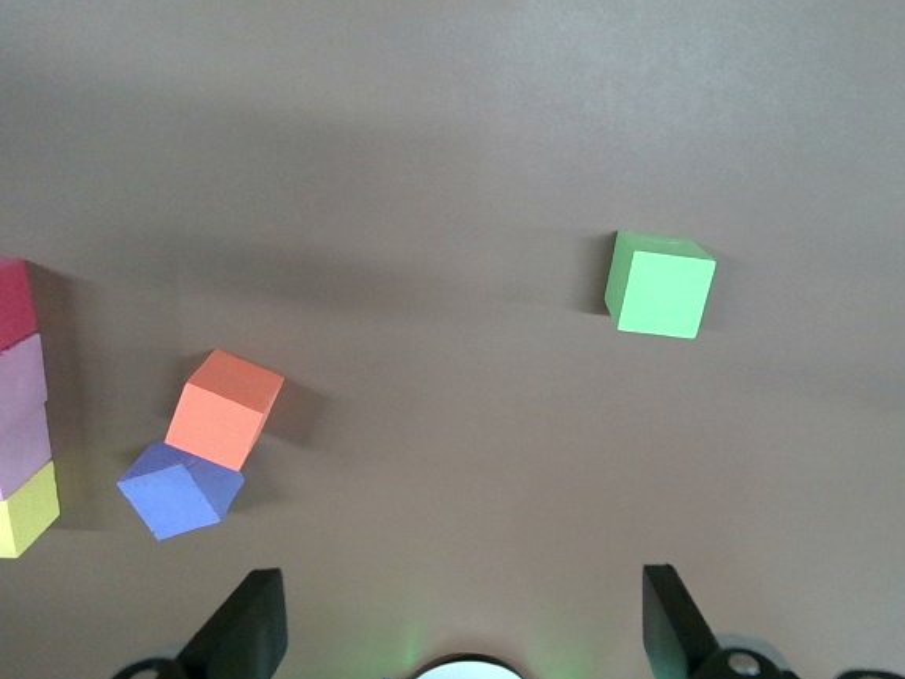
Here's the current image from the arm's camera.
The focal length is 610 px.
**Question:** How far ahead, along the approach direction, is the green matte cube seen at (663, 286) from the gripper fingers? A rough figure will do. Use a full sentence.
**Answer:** The forward offset of the green matte cube seen at (663, 286) from the gripper's fingertips along the approach axis is 28 centimetres.

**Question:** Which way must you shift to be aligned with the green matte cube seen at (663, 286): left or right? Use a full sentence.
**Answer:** Relative to the gripper, the green matte cube seen at (663, 286) is on the right.

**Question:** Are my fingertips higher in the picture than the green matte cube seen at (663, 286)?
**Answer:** No.

